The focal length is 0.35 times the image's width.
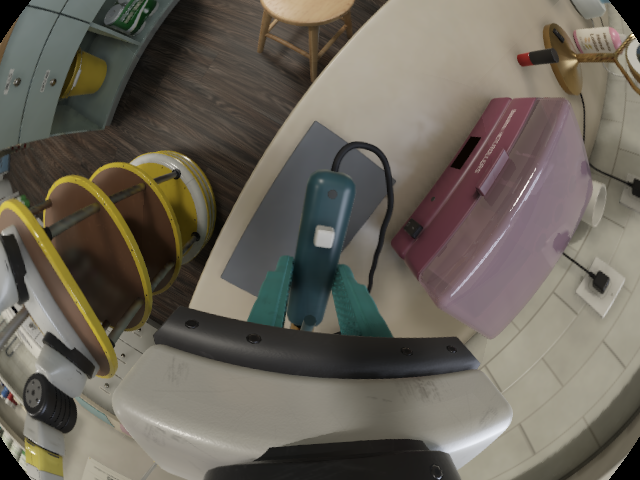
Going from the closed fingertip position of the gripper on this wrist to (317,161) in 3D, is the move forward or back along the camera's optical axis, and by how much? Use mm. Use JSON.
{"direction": "forward", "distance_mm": 37}

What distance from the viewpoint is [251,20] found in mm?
693

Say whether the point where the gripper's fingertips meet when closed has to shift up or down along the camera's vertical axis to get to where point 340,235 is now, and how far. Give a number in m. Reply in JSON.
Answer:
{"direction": "up", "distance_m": 0.031}

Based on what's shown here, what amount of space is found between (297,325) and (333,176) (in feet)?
0.436

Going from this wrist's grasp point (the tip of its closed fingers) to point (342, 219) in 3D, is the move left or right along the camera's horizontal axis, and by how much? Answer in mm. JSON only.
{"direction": "right", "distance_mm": 21}

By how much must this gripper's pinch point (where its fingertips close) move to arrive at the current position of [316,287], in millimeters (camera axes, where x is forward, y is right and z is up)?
(-14, 3, -9)

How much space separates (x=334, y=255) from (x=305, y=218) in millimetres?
34

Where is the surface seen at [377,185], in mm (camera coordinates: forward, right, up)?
(235, 62, 59)

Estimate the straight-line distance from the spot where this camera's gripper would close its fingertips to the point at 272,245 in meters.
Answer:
0.090

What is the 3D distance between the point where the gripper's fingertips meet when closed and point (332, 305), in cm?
13.9

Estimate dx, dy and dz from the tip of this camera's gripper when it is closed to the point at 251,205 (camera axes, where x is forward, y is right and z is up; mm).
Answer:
(55, -69, 65)

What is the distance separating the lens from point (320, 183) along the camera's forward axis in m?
0.139

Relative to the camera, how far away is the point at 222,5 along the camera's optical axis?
2.041 ft

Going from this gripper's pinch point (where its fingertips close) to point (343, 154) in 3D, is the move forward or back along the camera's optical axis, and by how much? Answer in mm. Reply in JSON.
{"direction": "back", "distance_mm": 40}

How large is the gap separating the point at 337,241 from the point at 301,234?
2.5 cm

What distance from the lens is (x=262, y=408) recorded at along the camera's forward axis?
0.038 meters

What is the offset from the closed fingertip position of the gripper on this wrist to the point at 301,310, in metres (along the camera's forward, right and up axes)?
(-0.005, -0.009, -0.030)

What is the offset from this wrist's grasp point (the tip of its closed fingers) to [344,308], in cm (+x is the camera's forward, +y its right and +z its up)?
(-5.2, 2.0, -1.4)

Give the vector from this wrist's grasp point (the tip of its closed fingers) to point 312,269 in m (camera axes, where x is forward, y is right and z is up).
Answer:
(-0.021, 0.000, 0.006)

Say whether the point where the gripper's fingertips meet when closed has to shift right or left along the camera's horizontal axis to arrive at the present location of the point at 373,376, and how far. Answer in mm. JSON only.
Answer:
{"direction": "right", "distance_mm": 21}
